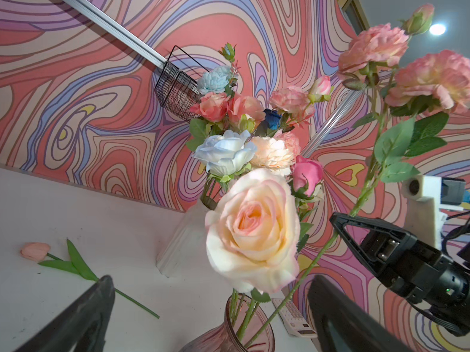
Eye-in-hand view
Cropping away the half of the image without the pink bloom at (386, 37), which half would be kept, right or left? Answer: right
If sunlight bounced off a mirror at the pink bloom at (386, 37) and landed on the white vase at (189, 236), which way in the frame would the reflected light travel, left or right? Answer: left
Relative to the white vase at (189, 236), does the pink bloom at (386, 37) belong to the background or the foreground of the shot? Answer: the foreground
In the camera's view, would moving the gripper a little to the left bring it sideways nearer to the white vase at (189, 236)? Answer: yes
